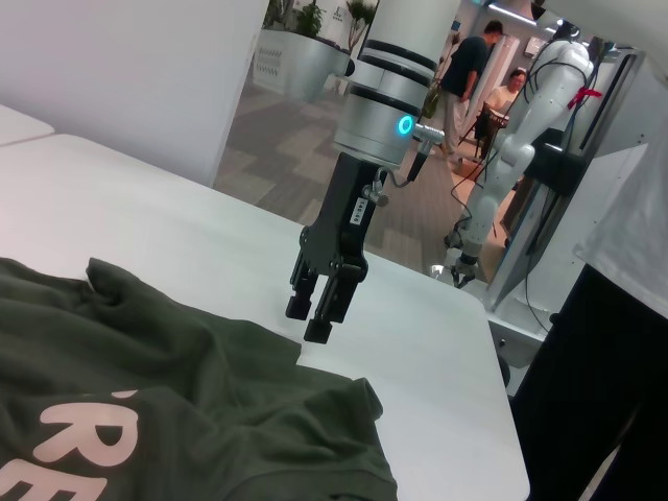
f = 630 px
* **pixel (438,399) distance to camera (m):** 0.54
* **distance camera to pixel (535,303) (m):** 2.13
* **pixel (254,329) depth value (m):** 0.52
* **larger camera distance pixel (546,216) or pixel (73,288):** pixel (546,216)
